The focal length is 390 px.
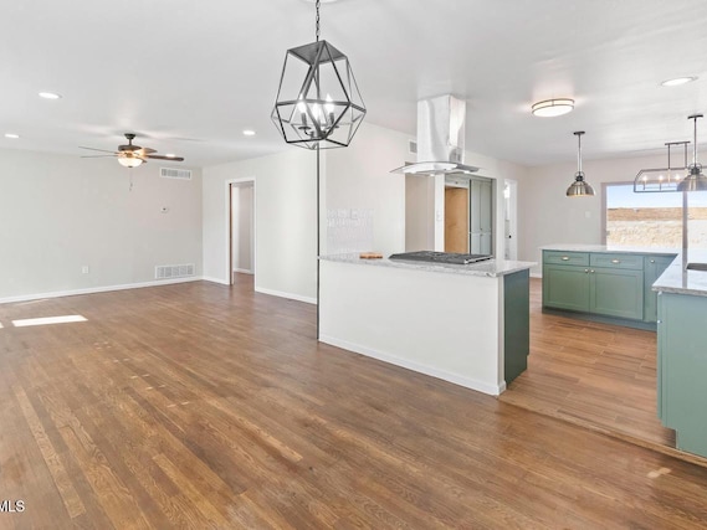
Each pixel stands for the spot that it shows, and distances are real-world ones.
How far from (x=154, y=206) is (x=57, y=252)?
73.4 inches

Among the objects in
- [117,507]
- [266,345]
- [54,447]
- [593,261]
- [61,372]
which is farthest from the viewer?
[593,261]

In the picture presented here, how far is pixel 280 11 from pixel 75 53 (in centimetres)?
162

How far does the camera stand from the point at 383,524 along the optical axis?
5.37 ft

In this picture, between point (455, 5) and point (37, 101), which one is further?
point (37, 101)

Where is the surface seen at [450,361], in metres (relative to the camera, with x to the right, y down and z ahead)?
(0.77, 0.78, 3.20)

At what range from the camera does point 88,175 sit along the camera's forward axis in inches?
267

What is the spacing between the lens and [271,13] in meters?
2.26

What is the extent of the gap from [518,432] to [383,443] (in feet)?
2.72

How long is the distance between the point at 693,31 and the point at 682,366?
6.89 ft

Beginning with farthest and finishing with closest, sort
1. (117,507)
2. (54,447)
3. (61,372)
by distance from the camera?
(61,372), (54,447), (117,507)

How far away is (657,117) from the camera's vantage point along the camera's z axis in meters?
4.78

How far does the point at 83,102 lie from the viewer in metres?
3.77

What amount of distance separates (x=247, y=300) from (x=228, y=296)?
0.62 metres

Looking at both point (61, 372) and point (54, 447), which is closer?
point (54, 447)

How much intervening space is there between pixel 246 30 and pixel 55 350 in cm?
354

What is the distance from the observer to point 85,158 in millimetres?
6656

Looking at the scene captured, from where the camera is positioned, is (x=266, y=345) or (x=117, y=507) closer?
(x=117, y=507)

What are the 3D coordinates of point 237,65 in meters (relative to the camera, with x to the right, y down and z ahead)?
(-0.90, -1.54, 3.00)

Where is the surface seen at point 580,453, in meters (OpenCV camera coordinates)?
(1.23, 1.02, 2.19)

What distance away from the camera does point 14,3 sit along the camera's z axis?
2.08 metres

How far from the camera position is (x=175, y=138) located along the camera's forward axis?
5.55m

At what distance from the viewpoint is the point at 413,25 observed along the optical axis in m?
2.44
